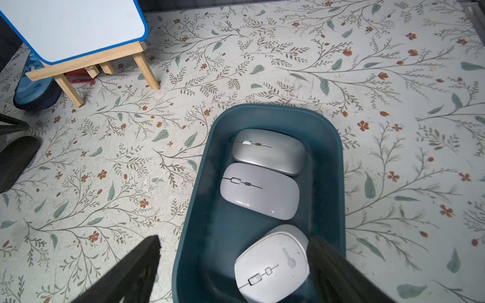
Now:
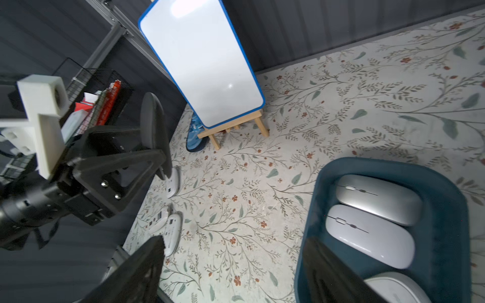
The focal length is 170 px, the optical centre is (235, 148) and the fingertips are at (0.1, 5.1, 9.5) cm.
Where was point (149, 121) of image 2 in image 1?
out of view
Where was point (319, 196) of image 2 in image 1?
[213, 156]
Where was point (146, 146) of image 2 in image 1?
out of view
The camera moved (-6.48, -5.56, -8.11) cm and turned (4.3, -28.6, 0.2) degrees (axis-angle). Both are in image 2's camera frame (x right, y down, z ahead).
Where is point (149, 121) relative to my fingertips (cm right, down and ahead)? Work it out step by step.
In image 1: out of view, so can't triangulate
Depth by eye ≈ 19.2 cm
Right of the camera ≈ -9.7 cm
Down from the camera ≈ -2.8 cm
From the fingertips = (right, down, depth) − fingertips = (-9.7, -2.8, 19.2) − (0.1, 5.1, 9.5) = (-9.8, -7.9, 9.7) cm
Between the fingers? no
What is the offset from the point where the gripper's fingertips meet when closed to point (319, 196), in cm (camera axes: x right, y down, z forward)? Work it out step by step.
In image 1: (213, 156)
Lens distortion: small, but non-square pixels can throw off triangulation
Depth by eye ≈ 29.9 cm
Right of the camera ≈ 14.8 cm
Down from the camera ≈ 7.9 cm
From the fingertips = (right, down, depth) − fingertips = (14.8, 7.9, 29.9) − (0.1, 5.1, 9.5) = (14.7, 2.8, 20.4) cm
Between the fingers? no
